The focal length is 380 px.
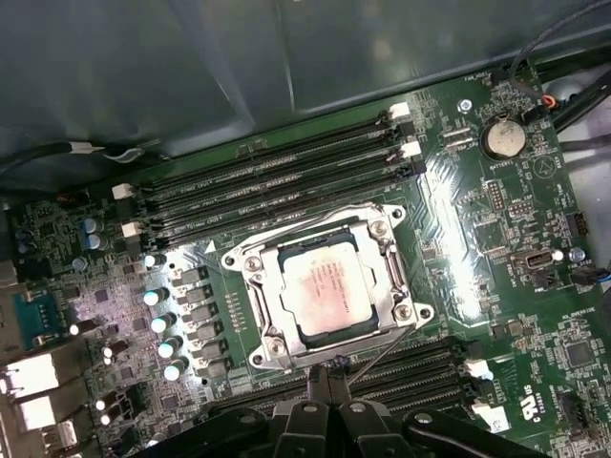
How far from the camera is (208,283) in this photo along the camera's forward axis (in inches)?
8.22

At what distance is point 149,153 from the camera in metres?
0.202

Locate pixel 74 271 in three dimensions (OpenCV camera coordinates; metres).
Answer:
(-0.129, 0.021, 0.211)

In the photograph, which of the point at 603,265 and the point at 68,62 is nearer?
the point at 68,62

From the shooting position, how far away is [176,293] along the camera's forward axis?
0.209 metres

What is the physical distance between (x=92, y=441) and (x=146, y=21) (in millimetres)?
213

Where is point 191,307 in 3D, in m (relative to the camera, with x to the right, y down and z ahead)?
(-0.062, 0.041, 0.208)

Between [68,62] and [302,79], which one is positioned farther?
[302,79]

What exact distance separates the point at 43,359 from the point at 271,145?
0.156 metres

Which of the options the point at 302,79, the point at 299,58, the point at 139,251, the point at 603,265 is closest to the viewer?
the point at 299,58

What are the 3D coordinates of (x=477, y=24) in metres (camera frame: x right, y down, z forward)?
(0.072, -0.087, 0.155)

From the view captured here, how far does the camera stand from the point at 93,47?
106 millimetres

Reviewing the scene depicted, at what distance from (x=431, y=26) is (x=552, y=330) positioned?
0.169 meters

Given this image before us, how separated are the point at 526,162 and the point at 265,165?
14.3 cm

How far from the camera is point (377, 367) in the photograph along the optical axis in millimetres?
202

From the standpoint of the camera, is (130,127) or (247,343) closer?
(130,127)

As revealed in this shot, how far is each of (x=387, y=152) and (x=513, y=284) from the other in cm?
10.0

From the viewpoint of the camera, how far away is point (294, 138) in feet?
0.681

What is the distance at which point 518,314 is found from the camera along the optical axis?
20.5cm

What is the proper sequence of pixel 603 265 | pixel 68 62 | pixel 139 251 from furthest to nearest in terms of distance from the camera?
pixel 603 265 > pixel 139 251 > pixel 68 62

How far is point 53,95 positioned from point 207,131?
0.250 feet

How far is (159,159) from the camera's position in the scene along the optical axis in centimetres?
21.2

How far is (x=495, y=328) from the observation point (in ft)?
0.668
